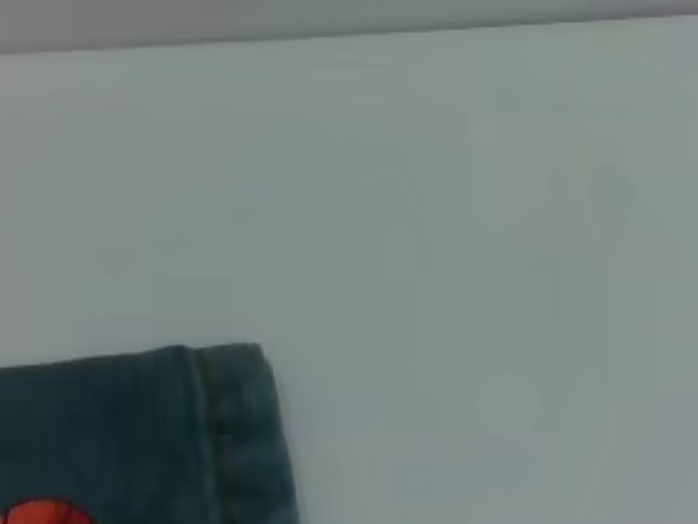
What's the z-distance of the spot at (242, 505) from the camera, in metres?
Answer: 0.336
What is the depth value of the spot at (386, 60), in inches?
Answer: 17.2
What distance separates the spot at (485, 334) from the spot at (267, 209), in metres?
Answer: 0.070
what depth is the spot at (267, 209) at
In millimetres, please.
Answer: 397
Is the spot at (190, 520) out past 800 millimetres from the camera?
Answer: no
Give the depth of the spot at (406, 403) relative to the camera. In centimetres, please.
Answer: 35.5
